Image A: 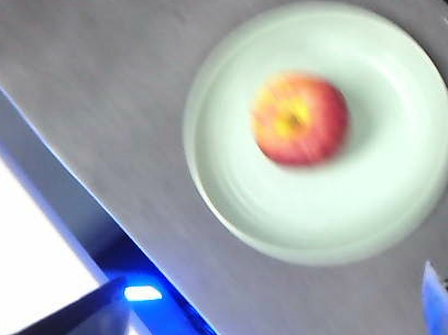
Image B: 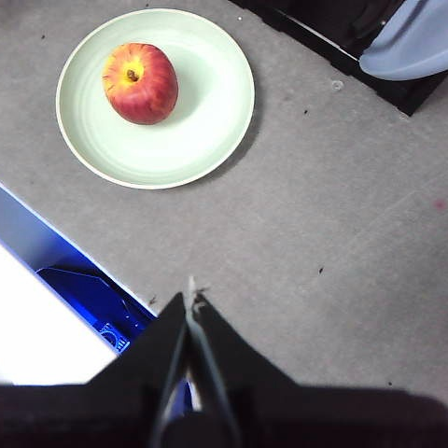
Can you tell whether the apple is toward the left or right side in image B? left
